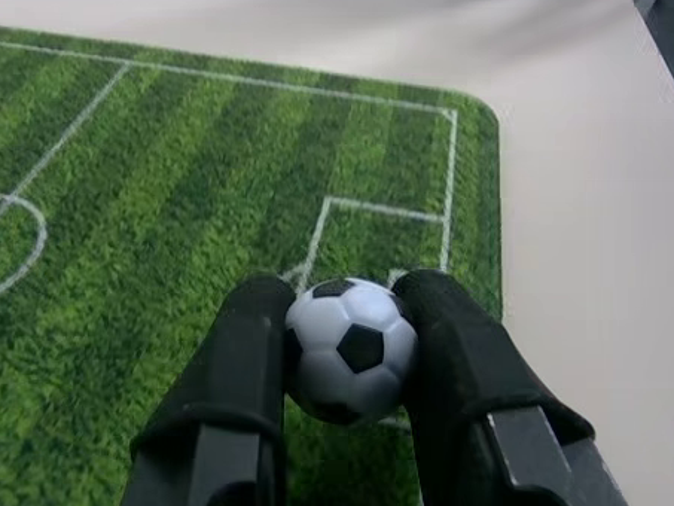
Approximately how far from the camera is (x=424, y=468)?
0.08 metres

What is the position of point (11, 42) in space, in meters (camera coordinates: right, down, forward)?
(-0.110, -0.071, 0.192)

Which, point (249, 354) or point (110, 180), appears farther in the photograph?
point (110, 180)

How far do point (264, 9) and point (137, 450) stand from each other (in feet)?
0.61

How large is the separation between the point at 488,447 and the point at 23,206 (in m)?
0.12

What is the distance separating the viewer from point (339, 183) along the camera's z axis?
0.14m

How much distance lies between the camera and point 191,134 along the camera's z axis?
155 millimetres

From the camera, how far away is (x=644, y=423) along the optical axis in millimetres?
105

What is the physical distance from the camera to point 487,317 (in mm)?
82

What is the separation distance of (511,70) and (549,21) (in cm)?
4.2

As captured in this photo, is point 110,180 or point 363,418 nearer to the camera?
point 363,418

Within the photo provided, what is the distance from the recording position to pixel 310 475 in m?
0.09

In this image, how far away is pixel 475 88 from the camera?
18.1cm

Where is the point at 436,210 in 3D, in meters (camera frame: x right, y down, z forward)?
(0.023, -0.010, 0.139)

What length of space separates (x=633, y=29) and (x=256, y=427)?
21.7 cm

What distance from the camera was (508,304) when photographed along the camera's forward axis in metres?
0.12

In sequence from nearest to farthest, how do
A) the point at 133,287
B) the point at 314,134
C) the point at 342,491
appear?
1. the point at 342,491
2. the point at 133,287
3. the point at 314,134
